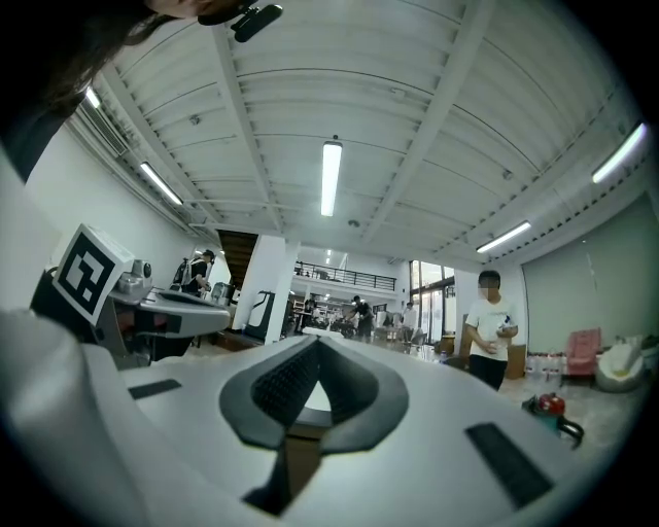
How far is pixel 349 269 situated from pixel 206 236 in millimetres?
4715

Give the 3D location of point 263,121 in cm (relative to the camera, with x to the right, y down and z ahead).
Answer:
(-64.4, -153.9, 129.3)

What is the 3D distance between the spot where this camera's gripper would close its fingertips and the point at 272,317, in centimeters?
298.0

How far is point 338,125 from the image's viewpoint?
4.184ft

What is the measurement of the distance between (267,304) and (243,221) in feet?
6.478

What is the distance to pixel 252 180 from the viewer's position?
7.194ft

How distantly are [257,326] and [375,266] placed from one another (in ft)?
14.104

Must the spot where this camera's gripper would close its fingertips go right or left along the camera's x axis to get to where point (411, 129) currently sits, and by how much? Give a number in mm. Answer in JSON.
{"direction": "right", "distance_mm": 892}

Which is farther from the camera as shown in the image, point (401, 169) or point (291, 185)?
point (291, 185)

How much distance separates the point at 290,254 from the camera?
3.227 metres

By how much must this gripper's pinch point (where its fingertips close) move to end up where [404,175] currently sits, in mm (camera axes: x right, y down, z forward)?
(957, -1066, 1439)

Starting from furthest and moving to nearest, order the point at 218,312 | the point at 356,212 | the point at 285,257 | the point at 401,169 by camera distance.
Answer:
the point at 285,257 > the point at 356,212 > the point at 401,169 > the point at 218,312

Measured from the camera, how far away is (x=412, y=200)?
2.046 metres

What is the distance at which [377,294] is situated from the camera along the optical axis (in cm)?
523.9

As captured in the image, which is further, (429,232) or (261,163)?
(429,232)

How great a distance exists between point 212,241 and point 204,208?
155.5cm

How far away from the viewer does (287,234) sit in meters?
3.320

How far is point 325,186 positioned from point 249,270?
2444 millimetres

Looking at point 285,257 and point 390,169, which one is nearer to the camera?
point 390,169

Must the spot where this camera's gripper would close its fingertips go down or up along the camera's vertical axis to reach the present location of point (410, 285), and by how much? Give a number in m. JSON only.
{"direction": "down", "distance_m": 0.786}

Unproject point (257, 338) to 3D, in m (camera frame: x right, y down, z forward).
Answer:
(-1.334, 1.571, 2.921)

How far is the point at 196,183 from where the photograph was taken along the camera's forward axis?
227.7cm

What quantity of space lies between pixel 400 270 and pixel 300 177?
4.900m

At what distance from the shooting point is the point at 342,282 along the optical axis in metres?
5.377

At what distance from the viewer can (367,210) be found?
2.489 meters

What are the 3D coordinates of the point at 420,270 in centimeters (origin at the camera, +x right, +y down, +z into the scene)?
(366.5, 28.1, 523.3)

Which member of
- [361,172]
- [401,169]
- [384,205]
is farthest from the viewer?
[384,205]
